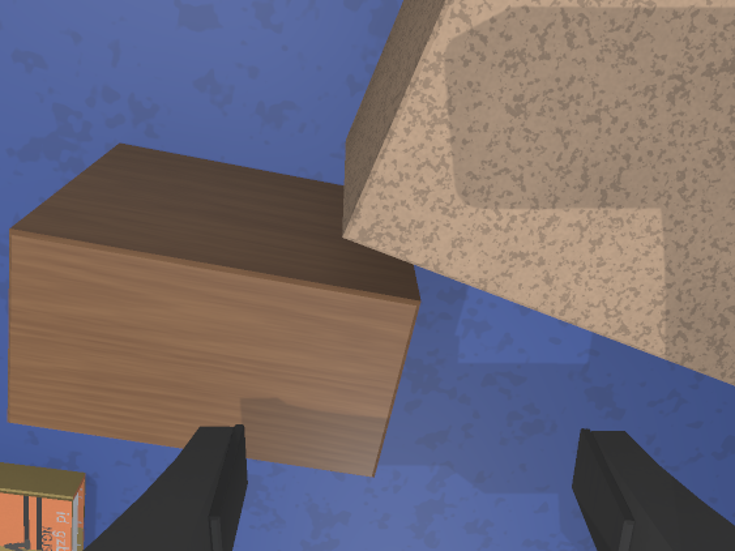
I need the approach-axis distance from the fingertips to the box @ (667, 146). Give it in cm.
0.7 centimeters
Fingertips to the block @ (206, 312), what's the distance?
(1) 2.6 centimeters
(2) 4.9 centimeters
2
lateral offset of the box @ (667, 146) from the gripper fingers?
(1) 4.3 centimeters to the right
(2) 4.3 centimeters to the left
1
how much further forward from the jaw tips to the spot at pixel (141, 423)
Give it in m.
0.013 meters
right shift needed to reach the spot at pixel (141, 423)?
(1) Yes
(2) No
2
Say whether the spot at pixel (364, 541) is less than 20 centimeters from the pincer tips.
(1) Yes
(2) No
1
